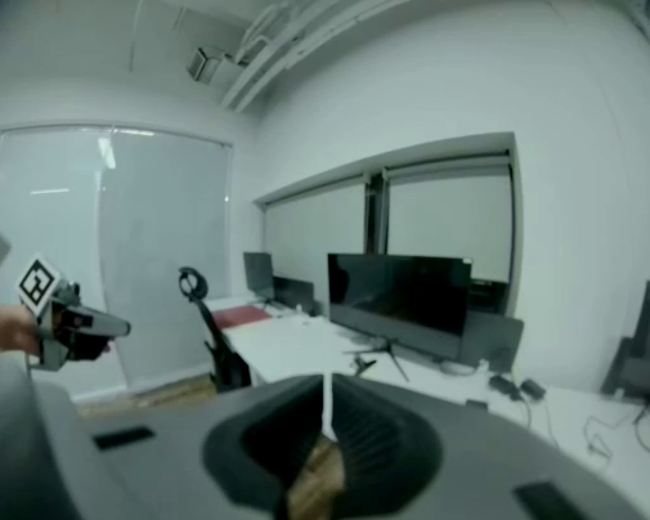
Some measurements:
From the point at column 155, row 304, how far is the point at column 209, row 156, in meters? roughly 1.559 meters
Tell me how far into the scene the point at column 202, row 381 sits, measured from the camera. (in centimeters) roughly 154.7 centimeters
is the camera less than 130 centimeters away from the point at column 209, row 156 no
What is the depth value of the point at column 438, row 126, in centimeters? roughly 78.5 centimeters
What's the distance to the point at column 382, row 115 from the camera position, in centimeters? roughly 99.4 centimeters
